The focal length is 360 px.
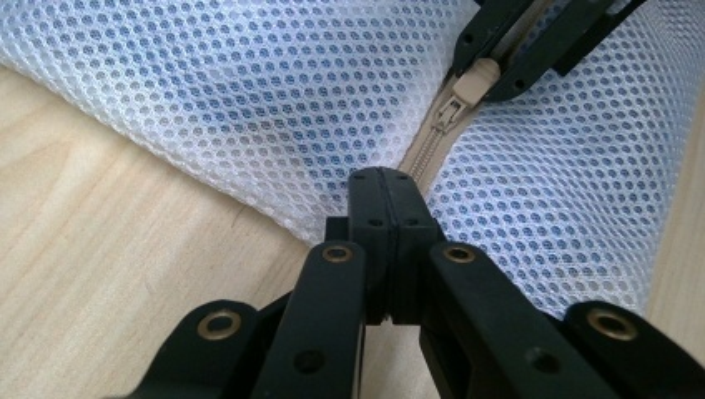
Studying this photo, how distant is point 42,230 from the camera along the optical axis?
103 millimetres

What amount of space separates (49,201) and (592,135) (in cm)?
17.9

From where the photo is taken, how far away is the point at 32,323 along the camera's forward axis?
3.76 inches

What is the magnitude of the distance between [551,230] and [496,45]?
0.061 metres

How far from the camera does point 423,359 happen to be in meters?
0.105

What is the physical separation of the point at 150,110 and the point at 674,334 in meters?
0.183

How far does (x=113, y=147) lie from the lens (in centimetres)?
11.4

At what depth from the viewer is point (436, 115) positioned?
0.125 meters

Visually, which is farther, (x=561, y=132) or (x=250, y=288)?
(x=561, y=132)

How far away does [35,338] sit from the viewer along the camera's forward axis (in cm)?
9.4

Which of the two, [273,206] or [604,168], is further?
[604,168]

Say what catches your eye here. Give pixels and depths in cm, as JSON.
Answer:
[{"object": "zipper", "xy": [428, 145], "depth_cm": 11.2}]

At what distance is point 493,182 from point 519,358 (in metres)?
0.074

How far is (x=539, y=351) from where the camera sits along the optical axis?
0.043 meters

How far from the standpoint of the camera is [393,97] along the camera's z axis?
0.123 meters

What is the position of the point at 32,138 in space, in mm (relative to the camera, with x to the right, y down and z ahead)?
(-100, -19, 112)

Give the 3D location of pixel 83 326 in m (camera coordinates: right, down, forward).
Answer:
(-0.073, 0.034, 0.097)
